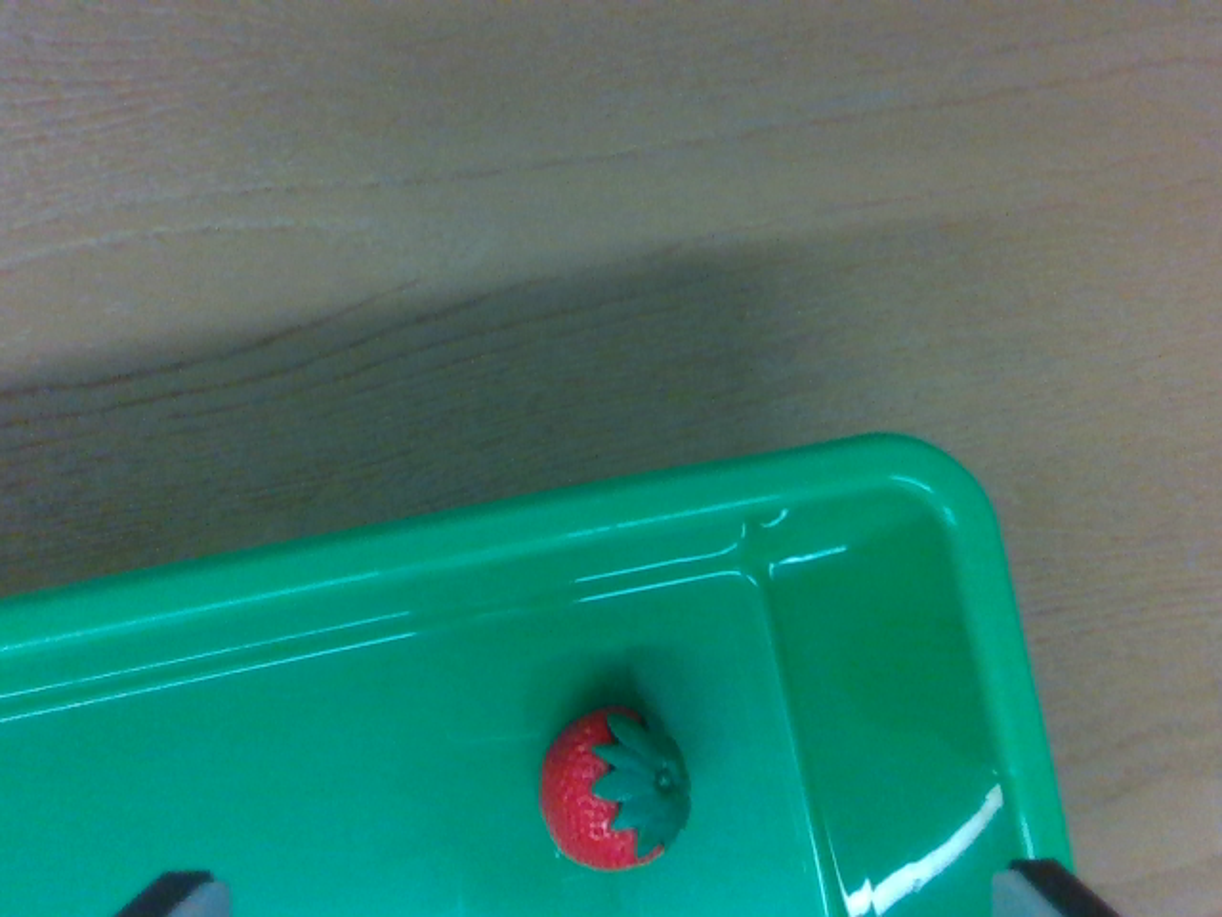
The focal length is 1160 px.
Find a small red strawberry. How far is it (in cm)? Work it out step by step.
Location: (613, 797)
Edge pixels: (614, 707), (614, 870)
Apparent span = 870 - 707 = 163 px
Physical span: about 4.5 cm
Distance = focal length * physical span / apparent span = 1160 * 4.5 / 163 = 32.0 cm
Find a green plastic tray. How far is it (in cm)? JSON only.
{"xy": [316, 721], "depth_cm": 36.5}
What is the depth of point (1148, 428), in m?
0.394
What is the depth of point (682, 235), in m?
0.383
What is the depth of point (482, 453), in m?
0.376
